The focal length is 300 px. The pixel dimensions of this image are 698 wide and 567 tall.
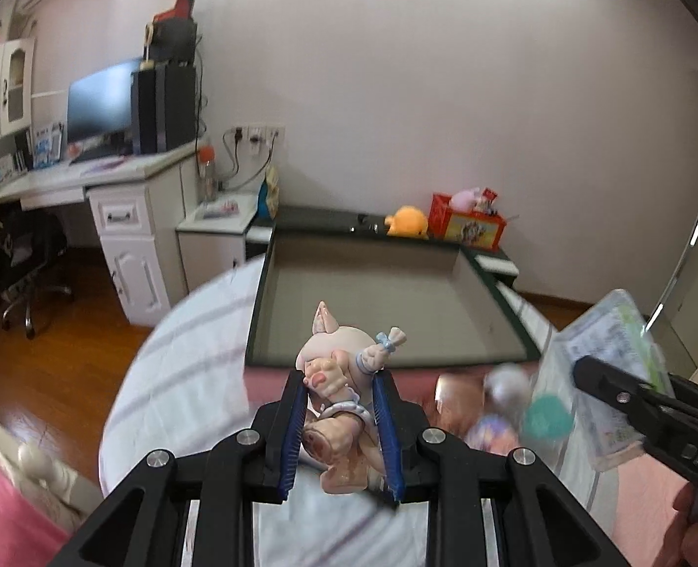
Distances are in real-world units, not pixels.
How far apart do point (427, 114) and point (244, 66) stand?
83.8 centimetres

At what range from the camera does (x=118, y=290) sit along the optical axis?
102.7cm

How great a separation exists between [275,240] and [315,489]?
30.6 centimetres

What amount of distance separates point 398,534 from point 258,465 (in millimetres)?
169

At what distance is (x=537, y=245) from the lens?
5.062 feet

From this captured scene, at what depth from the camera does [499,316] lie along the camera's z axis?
0.332 meters

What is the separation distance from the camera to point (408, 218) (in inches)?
46.15

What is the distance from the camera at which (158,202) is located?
898 mm

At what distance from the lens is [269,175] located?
1185mm

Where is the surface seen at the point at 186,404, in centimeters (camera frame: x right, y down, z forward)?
(-13.9, 10.2, 21.7)

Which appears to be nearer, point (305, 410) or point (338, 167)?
point (305, 410)

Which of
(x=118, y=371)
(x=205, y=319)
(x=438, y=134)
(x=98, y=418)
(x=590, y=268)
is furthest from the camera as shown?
(x=590, y=268)

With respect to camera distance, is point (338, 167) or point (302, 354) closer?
point (302, 354)

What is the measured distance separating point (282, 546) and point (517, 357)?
25.2cm

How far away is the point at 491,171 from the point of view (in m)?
1.322

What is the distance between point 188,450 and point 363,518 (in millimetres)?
142

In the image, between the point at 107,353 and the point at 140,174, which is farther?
the point at 107,353

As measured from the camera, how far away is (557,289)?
1.729 meters

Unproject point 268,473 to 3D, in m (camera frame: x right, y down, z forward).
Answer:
(-0.020, 0.048, 0.064)

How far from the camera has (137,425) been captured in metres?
0.188

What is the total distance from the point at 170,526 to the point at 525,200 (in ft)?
5.757

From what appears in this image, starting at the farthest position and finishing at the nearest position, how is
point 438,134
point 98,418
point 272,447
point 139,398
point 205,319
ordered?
point 438,134 → point 98,418 → point 205,319 → point 139,398 → point 272,447

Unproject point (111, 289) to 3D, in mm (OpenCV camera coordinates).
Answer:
(-1294, 14, 1283)
